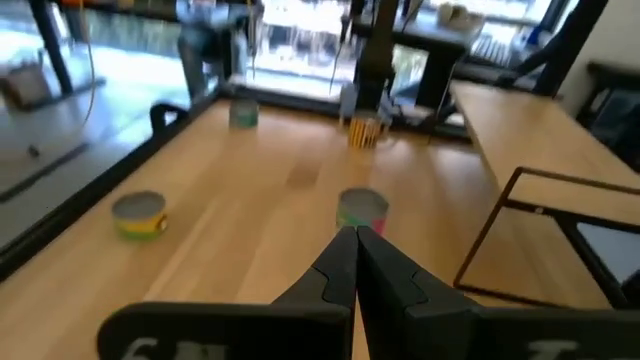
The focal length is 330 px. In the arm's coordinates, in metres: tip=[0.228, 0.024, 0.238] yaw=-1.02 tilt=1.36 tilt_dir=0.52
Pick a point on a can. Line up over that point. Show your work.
Can: pixel (138, 213)
Where the gripper would land: below the picture
Gap right in the picture ≈ -0.216 m
Gap up in the picture ≈ 0.239 m
Picture right, in the arm's axes = (cos(yaw), sin(yaw)) = (cos(-1.02), sin(-1.02)) = (0.523, -0.852)
Picture up, in the arm's axes = (-sin(yaw), cos(yaw)) = (0.852, 0.523)
Move = gap right × picture right + gap up × picture up = -0.216 × (0.523, -0.852) + 0.239 × (0.852, 0.523) = (0.091, 0.309) m
Target = tip + move = (0.228, 0.024) + (0.091, 0.309) = (0.319, 0.333) m
Length of the move = √(0.091² + 0.309²) = 0.322 m
Lined up before moving (within 0.02 m)? 0.322 ≥ 0.02, so no
